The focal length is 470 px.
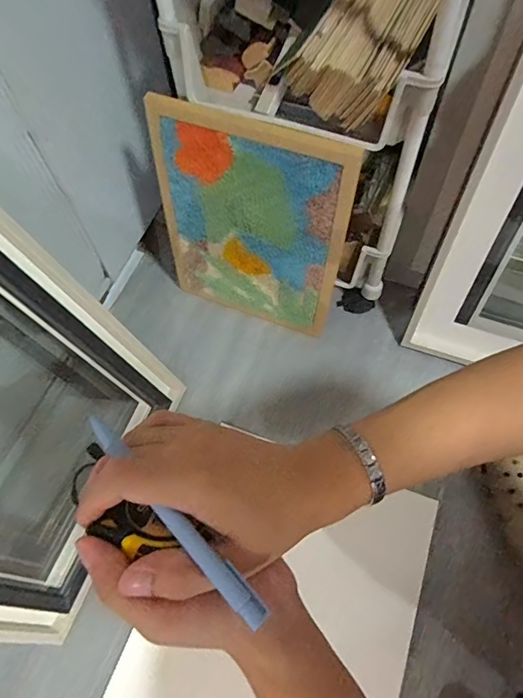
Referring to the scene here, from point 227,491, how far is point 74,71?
606 mm

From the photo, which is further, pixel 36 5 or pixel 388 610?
pixel 388 610

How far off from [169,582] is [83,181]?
1.977ft

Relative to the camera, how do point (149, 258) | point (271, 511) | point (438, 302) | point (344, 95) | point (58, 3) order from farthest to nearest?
point (149, 258)
point (438, 302)
point (58, 3)
point (344, 95)
point (271, 511)

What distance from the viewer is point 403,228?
31.92 inches

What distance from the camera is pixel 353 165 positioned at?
0.54 metres

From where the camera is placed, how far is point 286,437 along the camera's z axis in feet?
2.49

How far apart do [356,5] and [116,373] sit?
523 mm

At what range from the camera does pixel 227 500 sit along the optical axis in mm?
247

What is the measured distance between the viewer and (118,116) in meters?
0.69

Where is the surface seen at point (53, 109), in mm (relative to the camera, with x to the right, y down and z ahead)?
(-268, -309, 605)

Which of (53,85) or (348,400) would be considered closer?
(53,85)

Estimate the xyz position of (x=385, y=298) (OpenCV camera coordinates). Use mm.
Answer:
(237, -96, 895)

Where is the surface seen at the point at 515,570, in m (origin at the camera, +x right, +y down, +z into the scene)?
(0.350, 0.306, 0.648)

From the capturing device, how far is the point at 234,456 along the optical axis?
0.28 meters

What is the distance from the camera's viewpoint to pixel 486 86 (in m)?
0.60

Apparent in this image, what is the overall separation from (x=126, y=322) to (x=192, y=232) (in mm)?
188

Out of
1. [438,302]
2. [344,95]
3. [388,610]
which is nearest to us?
[344,95]

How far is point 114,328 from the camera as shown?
642mm

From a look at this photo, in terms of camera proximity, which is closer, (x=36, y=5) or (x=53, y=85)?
(x=36, y=5)

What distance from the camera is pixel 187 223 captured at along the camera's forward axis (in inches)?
28.41

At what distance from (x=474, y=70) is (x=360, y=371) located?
455 mm

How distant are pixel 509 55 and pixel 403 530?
2.102 feet
